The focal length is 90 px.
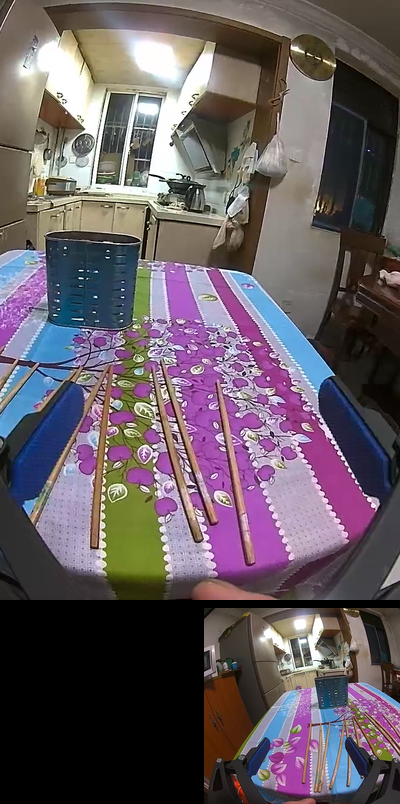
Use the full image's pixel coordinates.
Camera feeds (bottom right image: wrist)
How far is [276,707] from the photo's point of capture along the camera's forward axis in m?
0.58

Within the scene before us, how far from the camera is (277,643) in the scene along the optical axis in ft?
7.01

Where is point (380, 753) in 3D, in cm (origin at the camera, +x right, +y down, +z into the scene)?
(20.5, 12.1, 15.2)

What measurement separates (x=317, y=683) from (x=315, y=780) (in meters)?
0.36

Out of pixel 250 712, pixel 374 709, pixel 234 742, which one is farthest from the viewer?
pixel 250 712

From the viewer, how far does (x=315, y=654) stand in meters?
3.23

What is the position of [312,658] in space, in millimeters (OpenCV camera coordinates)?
(400, -1900, 3343)

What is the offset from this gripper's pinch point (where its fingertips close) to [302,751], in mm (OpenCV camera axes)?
(-6, 86, 110)

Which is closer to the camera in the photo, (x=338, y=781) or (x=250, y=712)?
(x=338, y=781)

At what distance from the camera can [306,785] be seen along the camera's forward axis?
0.473 feet

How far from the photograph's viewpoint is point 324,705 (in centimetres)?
42.5

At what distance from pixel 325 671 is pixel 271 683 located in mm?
1100

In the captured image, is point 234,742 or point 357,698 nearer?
point 357,698

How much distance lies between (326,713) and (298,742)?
18.3 centimetres

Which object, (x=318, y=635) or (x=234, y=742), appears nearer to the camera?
(x=234, y=742)

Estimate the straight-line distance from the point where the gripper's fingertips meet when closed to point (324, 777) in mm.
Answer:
124

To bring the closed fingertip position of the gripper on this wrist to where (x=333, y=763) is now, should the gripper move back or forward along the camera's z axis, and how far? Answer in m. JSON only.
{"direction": "forward", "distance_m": 0.054}

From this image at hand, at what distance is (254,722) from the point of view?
1081 mm

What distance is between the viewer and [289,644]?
3.11 metres

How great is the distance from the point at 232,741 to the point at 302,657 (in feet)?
11.89

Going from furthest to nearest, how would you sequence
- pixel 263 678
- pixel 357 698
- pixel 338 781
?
pixel 263 678 > pixel 357 698 > pixel 338 781

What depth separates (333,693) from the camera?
1.287 ft

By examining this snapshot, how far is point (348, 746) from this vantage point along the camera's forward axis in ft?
0.31

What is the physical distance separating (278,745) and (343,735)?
0.21 m

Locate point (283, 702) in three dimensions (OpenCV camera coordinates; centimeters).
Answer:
(-12.8, -2.3, 62.6)

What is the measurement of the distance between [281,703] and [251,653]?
2.193ft

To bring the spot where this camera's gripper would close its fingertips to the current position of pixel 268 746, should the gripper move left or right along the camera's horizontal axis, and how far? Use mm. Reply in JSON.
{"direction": "left", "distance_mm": 49}
